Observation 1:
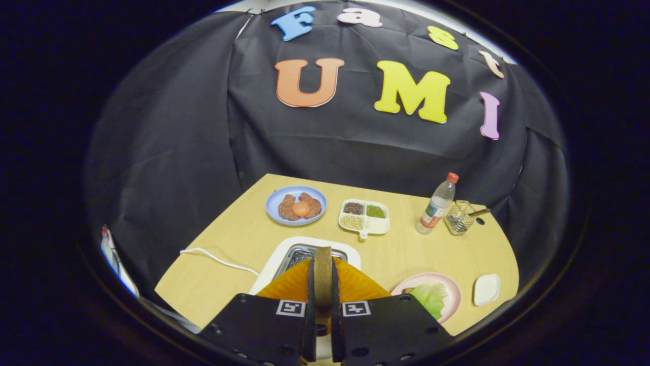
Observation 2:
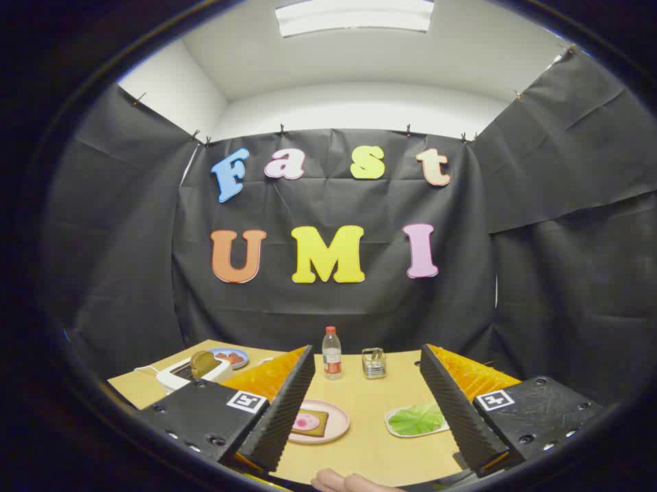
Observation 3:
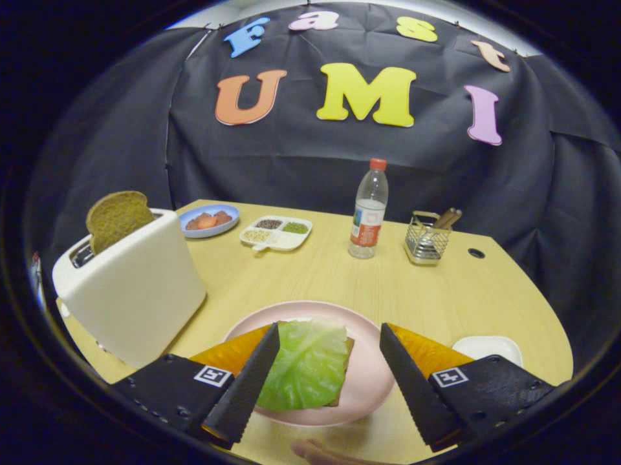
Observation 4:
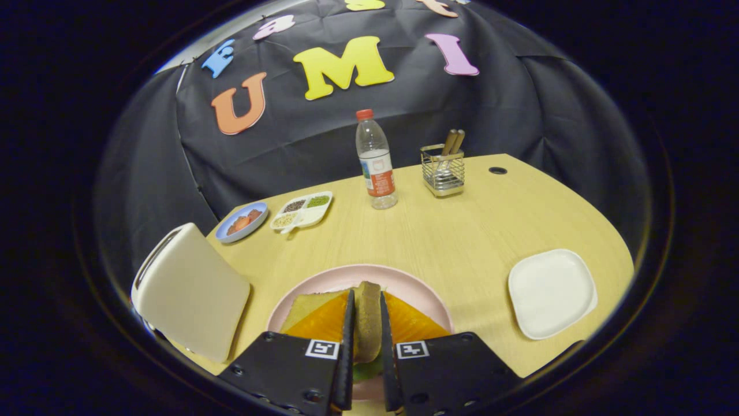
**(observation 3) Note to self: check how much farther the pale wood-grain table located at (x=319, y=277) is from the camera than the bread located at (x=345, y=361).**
Approximately 19.6 cm

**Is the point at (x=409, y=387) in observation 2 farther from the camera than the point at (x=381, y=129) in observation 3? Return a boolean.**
False

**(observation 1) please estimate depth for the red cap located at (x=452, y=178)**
Approximately 35.9 cm

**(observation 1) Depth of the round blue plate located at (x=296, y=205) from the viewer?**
Approximately 51.7 cm

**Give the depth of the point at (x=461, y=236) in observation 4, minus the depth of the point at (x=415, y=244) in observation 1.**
-13.1 cm

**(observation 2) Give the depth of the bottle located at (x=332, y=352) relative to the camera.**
Approximately 63.2 cm

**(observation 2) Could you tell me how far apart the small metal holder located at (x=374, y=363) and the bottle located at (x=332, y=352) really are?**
Approximately 15.7 cm

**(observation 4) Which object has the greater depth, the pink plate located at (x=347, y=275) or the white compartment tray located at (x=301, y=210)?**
The white compartment tray

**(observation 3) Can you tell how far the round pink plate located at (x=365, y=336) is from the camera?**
Approximately 23.0 cm

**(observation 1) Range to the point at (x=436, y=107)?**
Approximately 56.5 cm

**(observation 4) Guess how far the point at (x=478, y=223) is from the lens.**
Approximately 30.2 cm

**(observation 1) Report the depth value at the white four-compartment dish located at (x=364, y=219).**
Approximately 49.1 cm

